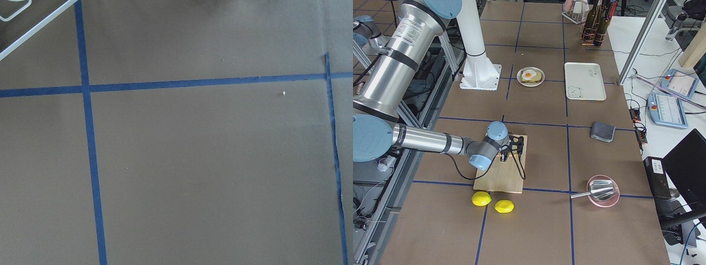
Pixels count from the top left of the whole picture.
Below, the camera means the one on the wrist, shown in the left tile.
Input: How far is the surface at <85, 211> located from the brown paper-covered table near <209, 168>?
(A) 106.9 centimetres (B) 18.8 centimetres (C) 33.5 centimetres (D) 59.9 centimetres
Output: B
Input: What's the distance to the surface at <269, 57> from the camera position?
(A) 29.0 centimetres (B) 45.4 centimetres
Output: B
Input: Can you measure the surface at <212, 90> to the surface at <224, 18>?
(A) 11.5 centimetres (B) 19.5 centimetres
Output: A
